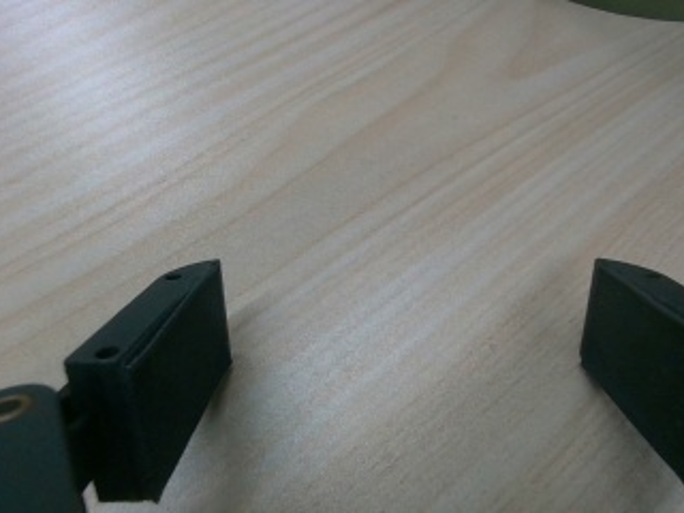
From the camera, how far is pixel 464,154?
about 130mm
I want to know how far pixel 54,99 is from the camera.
about 147mm
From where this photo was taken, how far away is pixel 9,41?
about 161mm
